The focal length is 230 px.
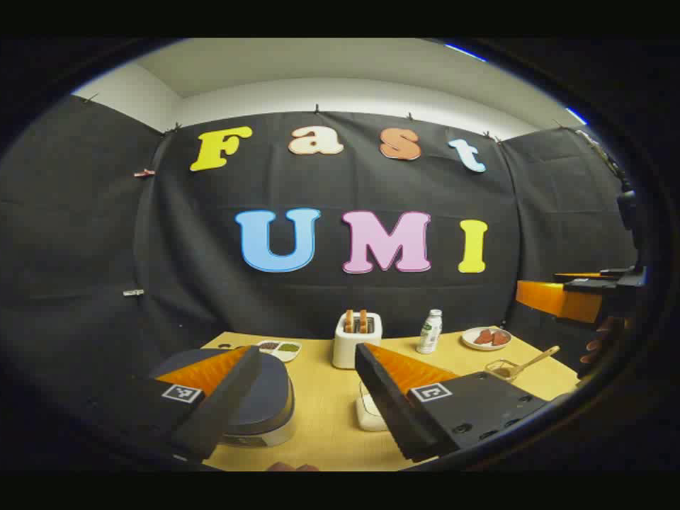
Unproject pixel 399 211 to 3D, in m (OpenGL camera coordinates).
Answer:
(0.242, 0.198, -0.875)

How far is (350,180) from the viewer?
88.9 cm

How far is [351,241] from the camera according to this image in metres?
0.881

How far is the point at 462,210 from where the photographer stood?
2.761ft

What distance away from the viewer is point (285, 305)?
85.4cm

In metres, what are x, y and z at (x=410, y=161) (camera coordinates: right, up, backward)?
(0.325, 0.462, -0.887)

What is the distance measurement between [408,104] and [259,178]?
963mm

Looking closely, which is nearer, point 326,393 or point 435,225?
point 326,393

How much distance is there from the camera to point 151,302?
76.7 cm

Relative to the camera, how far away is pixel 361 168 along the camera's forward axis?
2.920ft

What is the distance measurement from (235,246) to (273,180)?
347mm

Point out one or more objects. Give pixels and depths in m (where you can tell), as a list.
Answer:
- glass sauce dish [502, 369]
- plate [486, 338]: 0.617 m
- wooden spoon [535, 359]
- table [321, 418]: 0.362 m

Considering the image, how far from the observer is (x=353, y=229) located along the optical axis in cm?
87.8

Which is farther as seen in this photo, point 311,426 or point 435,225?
point 435,225

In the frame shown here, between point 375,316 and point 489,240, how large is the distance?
1.997 ft

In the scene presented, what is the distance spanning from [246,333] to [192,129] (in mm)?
1194

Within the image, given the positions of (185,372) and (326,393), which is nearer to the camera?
(185,372)

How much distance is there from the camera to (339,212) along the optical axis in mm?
883
